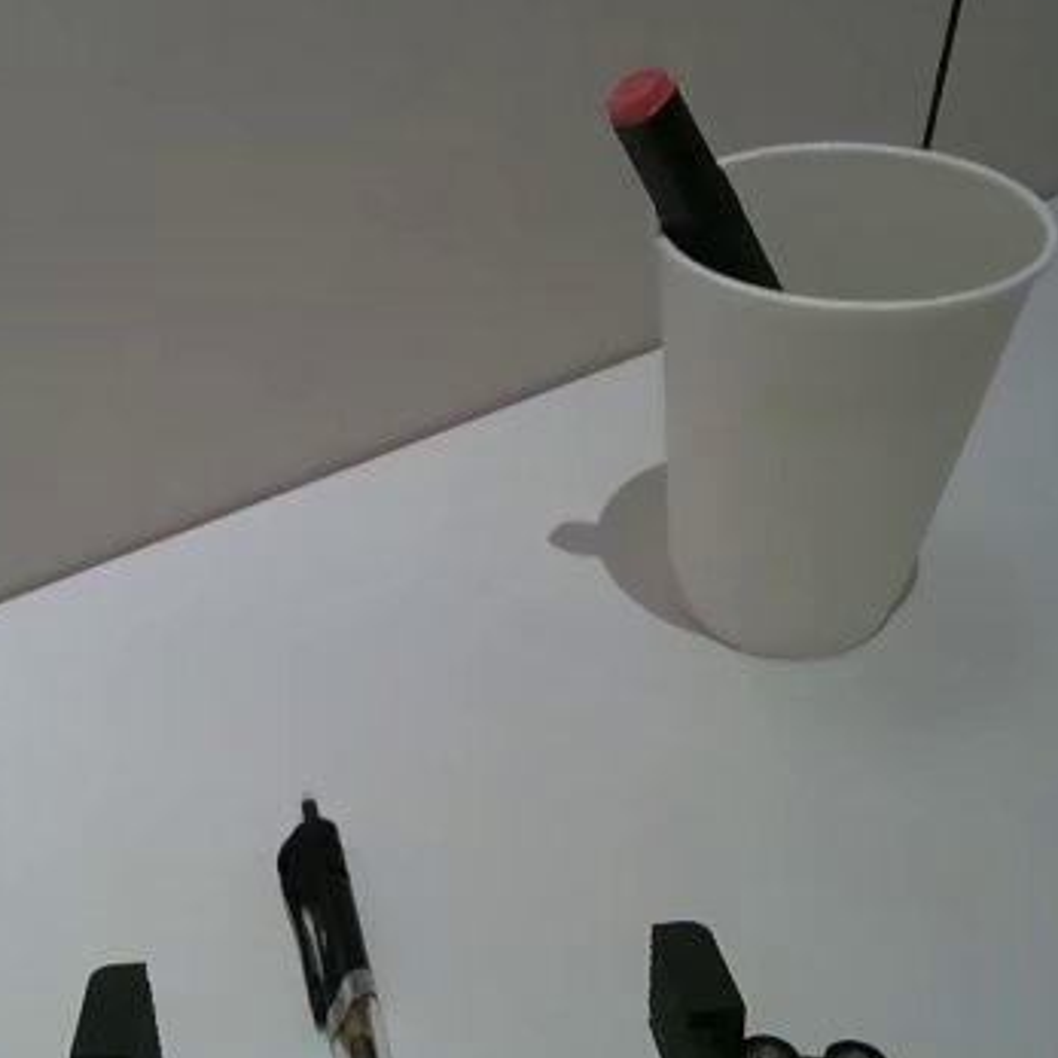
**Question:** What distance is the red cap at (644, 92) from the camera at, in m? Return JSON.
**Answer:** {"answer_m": 0.252}

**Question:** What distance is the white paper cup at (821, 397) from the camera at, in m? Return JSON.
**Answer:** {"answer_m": 0.262}

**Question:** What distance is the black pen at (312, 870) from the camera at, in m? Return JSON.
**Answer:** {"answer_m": 0.275}

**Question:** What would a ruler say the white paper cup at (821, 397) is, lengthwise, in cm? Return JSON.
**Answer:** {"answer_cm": 13.0}

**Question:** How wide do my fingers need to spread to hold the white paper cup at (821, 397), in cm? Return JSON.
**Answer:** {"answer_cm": 7.5}

